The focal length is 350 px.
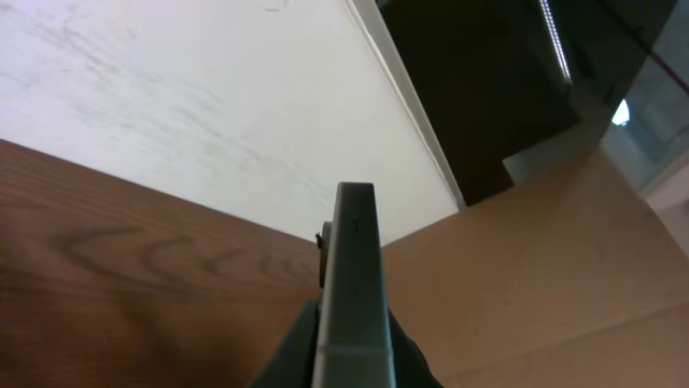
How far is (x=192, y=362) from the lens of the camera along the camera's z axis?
1.398 feet

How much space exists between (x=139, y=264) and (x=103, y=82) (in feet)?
0.70

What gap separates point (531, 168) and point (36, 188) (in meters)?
1.07

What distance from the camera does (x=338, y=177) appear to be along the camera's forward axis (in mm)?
642

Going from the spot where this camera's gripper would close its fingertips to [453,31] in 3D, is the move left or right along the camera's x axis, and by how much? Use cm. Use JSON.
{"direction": "right", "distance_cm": 14.8}

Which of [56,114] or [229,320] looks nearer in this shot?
[56,114]

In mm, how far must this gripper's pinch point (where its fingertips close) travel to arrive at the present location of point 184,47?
323

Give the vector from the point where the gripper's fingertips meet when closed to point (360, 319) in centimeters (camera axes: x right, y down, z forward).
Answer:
(0.3, -0.9, -2.6)

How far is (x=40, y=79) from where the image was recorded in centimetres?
30.6

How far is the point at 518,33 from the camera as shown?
1.731 feet

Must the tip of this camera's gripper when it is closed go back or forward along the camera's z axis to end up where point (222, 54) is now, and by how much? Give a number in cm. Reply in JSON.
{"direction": "forward", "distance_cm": 24.8}

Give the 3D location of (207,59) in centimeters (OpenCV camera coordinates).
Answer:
(-13.8, -13.3, 34.3)

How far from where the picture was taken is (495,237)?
97.7 centimetres

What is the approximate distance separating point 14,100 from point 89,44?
96mm

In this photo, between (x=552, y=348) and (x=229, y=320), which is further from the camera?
(x=552, y=348)

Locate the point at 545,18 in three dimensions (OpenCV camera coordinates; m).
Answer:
(0.296, -0.262, 0.517)

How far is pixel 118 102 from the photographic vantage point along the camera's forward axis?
0.35 metres

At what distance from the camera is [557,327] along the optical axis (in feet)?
2.79

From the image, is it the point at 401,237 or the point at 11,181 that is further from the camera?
the point at 401,237

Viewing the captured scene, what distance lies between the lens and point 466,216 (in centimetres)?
103.3

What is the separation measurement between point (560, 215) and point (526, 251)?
13.0cm

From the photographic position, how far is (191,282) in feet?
1.58

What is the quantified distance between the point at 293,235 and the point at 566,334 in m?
0.70

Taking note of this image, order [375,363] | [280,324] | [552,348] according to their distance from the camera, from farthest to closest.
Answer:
[552,348] → [280,324] → [375,363]

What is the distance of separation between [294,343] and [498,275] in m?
0.99

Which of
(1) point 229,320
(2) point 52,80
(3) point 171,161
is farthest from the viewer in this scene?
(1) point 229,320

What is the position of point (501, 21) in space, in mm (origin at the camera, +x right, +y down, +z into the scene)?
(219, -247, 493)
